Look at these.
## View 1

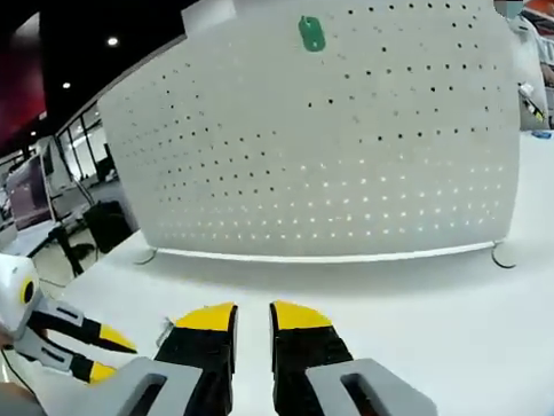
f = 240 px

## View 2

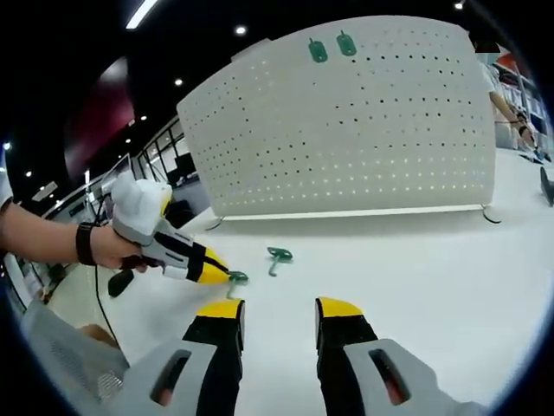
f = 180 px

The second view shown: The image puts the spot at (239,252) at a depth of 340 mm.
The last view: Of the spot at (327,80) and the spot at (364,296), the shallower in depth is the spot at (364,296).
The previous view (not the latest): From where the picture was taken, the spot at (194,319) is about 80 mm away.
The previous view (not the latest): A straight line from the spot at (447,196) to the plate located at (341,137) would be 167 mm long.
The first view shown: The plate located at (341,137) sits 276 mm from the camera.
